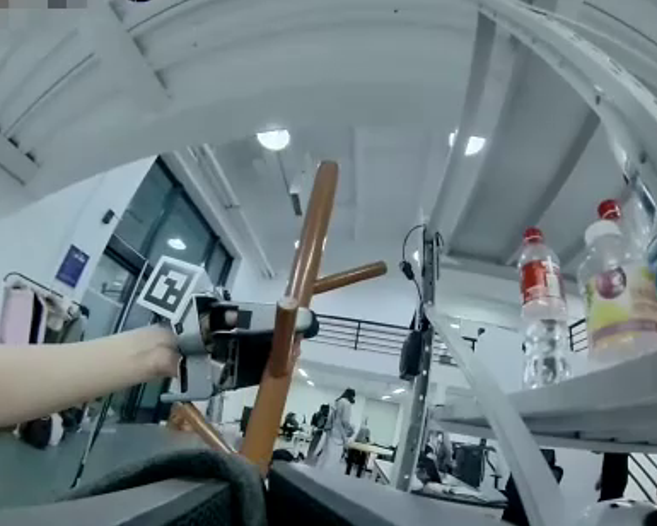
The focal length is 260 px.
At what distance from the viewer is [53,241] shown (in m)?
1.79

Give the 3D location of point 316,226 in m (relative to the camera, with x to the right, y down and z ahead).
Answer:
(-0.014, -0.045, 0.324)

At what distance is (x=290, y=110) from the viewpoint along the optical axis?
4.118 feet

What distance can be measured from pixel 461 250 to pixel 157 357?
0.79 meters

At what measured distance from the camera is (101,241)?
2360 millimetres

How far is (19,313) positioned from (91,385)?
245.3cm

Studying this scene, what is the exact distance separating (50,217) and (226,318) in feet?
10.36

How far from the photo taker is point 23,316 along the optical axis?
3.871ft

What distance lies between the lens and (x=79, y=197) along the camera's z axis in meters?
2.10

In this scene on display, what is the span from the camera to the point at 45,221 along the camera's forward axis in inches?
67.17

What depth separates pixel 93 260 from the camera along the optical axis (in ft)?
7.34

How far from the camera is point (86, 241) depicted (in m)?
2.17

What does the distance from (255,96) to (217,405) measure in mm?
5385

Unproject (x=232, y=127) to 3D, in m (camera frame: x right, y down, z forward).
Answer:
(-0.473, -0.759, 1.323)

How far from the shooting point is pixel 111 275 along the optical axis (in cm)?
280.0

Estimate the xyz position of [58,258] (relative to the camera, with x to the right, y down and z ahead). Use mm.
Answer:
(-2758, -243, 1834)
